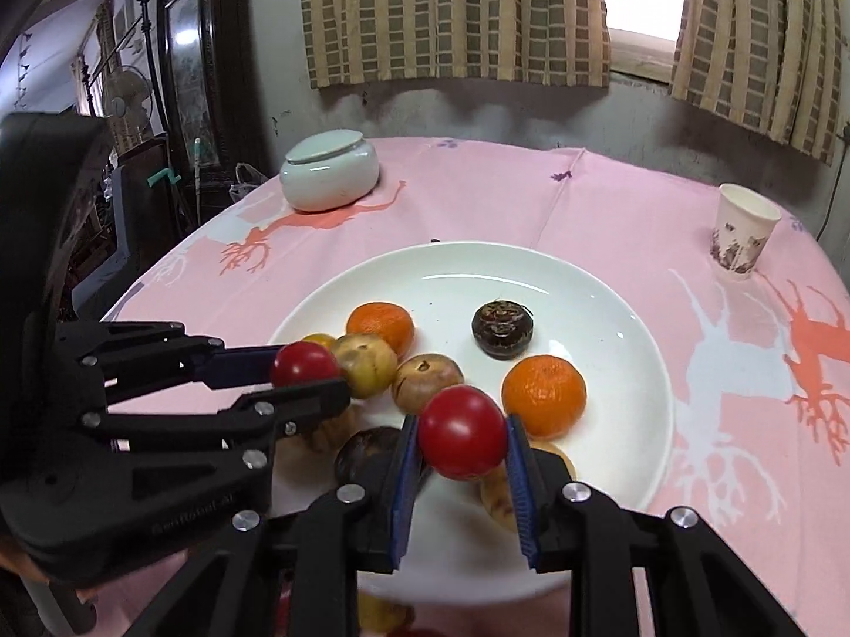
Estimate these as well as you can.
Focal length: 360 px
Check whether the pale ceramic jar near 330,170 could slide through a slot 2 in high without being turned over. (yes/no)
no
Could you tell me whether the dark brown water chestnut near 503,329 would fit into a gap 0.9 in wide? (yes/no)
no
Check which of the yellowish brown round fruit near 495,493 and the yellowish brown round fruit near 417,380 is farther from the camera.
the yellowish brown round fruit near 417,380
